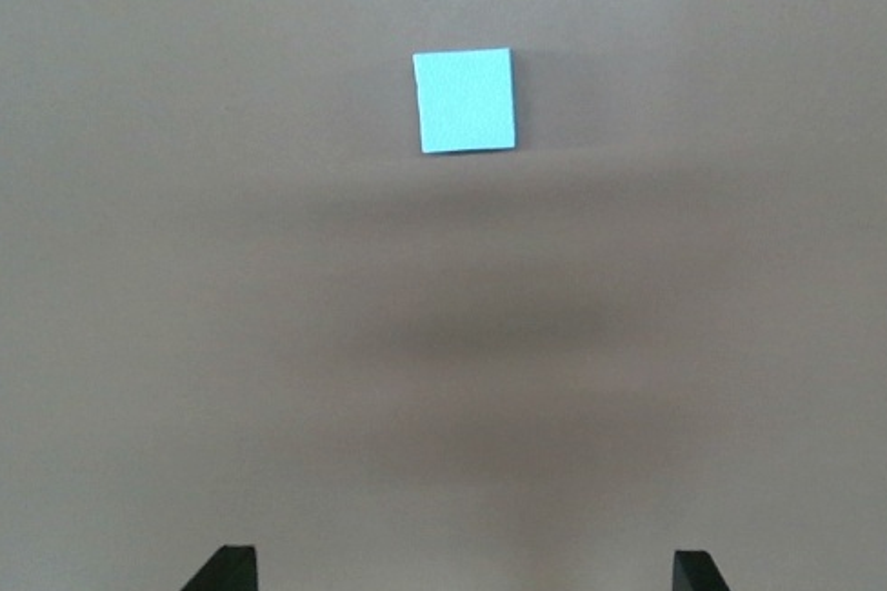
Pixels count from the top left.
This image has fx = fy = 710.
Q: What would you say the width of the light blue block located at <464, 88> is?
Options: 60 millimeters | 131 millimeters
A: 60 millimeters
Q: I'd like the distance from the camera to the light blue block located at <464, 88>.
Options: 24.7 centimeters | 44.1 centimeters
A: 44.1 centimeters
